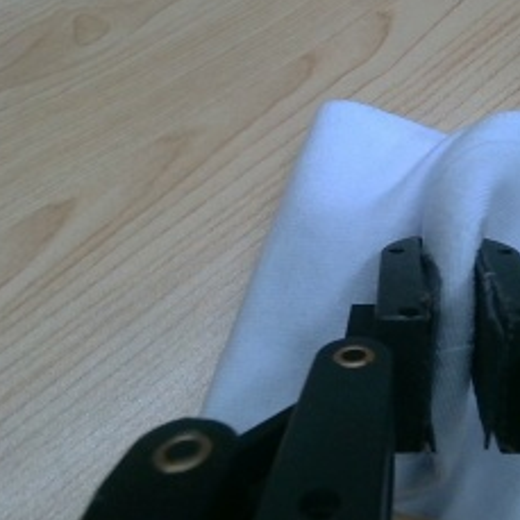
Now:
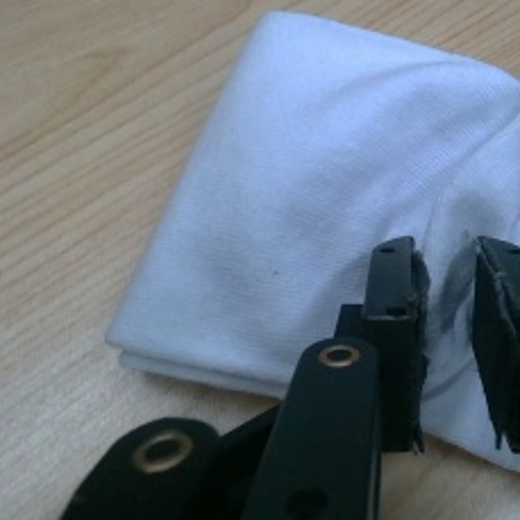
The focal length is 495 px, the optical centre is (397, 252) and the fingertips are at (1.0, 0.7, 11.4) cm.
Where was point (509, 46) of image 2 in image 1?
out of view
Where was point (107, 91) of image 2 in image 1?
[179, 176]
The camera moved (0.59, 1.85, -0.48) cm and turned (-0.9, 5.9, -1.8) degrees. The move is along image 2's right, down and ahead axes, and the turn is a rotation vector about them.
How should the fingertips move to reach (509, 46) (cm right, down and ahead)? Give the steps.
In image 1: out of view, so can't triangulate
Depth by eye ≈ 16.8 cm
Right of the camera = (x - centre x) * depth / focal length = (509 - 397) * 16.8 / 495 = 3.8 cm
Down from the camera = (y - centre y) * depth / focal length = (46 - 252) * 16.8 / 495 = -7.0 cm
Offset = (right, down, depth) - fingertips = (3.8, -7.0, 16.8) - (1.0, 0.7, 11.4) = (2.8, -7.7, 5.4) cm
Between the fingers? no
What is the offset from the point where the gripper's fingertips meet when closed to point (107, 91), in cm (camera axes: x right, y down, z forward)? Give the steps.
In image 1: (179, 176)
Lens distortion: small
Without the rotation = (179, 176) rotated by (0.9, -5.9, 1.8) degrees = (117, 156)
Parallax in y = 156 - 91 = 65 px
Pixels from centre = 156 - 252 = -96 px
Depth = (focal length * move down - pixels from centre * move ahead) / parallax = (495 * 1.85 - (-96) * (-0.48)) / 65 = (915.75 - 46.08) / 65 = 869.67 / 65 = 13.4 cm
Right of the camera = (x - centre x) * depth / focal length = (107 - 397) * 13.4 / 495 = -7.9 cm
Down from the camera = (y - centre y) * depth / focal length = (91 - 252) * 13.4 / 495 = -4.4 cm
Offset = (right, down, depth) - fingertips = (-7.9, -4.4, 13.4) - (1.0, 0.7, 11.4) = (-8.9, -5.1, 2.0) cm
Between the fingers? no
